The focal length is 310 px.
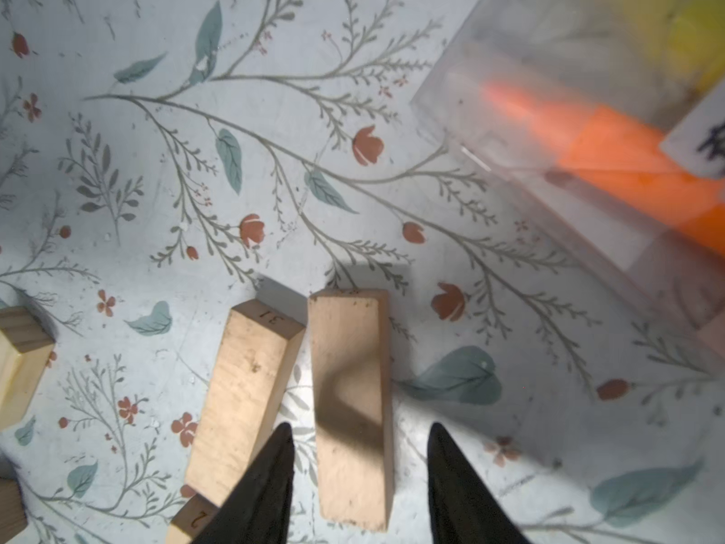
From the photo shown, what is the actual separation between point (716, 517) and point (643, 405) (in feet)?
0.12

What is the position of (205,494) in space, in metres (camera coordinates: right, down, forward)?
(-0.062, 0.083, 0.123)

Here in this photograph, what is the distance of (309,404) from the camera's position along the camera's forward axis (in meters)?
0.12

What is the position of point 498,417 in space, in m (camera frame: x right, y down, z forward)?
(0.045, 0.045, 0.102)

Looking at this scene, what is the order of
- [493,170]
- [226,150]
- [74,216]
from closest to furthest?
[493,170] < [226,150] < [74,216]

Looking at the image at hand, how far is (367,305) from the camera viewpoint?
0.310 feet

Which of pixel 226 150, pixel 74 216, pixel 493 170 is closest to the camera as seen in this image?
pixel 493 170

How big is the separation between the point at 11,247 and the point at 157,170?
10.7 centimetres

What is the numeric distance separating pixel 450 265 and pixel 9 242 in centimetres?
22.2

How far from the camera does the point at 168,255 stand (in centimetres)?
13.1

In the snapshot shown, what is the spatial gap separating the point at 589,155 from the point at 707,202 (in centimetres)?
2.5

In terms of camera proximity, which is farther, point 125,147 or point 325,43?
point 125,147

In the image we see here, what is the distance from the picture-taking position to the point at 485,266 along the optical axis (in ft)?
0.32

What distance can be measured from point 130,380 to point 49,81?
135 mm

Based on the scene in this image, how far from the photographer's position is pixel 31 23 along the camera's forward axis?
0.445 ft

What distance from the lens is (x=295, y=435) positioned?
125 millimetres

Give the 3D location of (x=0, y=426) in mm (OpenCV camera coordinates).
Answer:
(-193, 77, 164)

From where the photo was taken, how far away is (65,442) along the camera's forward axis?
6.57 inches

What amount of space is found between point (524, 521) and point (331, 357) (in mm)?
84

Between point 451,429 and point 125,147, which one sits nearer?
point 451,429

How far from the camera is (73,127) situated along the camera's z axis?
0.448 feet

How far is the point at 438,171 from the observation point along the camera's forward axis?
0.10 metres

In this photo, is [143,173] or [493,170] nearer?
[493,170]
